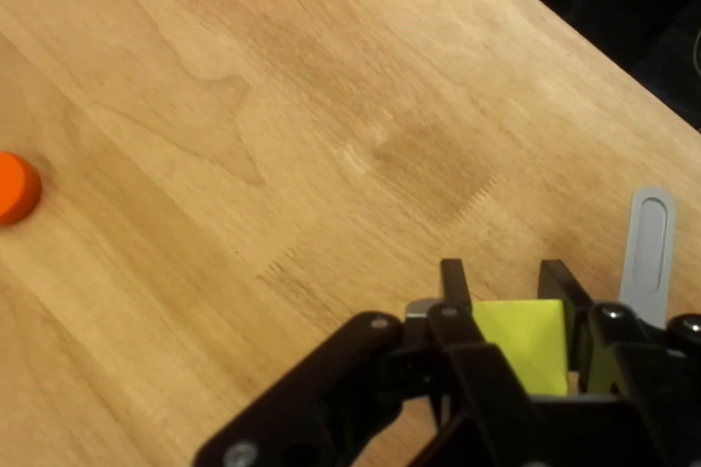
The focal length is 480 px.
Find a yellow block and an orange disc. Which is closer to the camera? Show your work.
Yellow block: at (520, 325), depth ≈ 14.6 cm
Orange disc: at (19, 180), depth ≈ 23.1 cm
Depths: 14.6 < 23.1
Answer: yellow block
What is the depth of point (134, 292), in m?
0.233
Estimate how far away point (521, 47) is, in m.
0.271
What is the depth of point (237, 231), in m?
0.242
